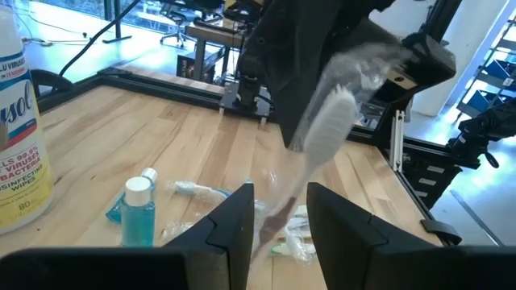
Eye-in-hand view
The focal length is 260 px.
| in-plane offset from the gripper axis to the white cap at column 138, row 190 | left: 126 millimeters, down: 68 millimeters |
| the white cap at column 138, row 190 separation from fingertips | 187 millimeters |
